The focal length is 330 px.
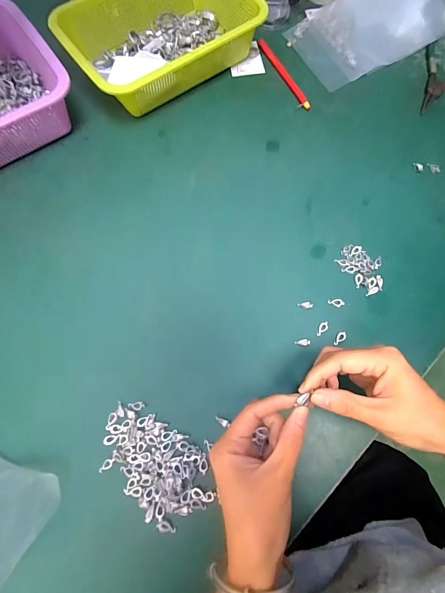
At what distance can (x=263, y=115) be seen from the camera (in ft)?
1.50

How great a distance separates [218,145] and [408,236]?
0.938 feet

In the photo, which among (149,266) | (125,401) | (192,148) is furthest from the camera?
(192,148)

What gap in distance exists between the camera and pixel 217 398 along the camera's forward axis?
0.36 meters

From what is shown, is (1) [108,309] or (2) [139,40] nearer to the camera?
(1) [108,309]

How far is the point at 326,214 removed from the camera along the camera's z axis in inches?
16.14

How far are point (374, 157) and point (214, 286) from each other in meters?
0.29

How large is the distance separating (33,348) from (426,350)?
443 mm

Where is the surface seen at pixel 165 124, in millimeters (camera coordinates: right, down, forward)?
(-82, -252, 467)

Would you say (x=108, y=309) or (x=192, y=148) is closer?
(x=108, y=309)

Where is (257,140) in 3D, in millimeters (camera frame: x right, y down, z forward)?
(51, -223, 446)

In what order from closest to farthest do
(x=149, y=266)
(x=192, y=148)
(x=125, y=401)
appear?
1. (x=125, y=401)
2. (x=149, y=266)
3. (x=192, y=148)

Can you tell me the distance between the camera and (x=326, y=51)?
48.7 cm

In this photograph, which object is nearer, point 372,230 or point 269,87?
point 372,230

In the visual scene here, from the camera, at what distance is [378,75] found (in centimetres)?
47.2

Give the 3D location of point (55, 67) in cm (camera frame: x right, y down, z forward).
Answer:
(-20.4, -28.4, 40.0)

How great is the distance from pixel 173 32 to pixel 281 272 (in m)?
0.42

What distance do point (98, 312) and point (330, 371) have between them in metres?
0.27

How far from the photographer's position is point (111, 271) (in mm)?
399

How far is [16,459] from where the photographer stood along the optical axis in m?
0.35

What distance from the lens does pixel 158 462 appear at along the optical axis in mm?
342

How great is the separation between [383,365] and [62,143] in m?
0.49

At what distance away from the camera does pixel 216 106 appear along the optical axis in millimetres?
466
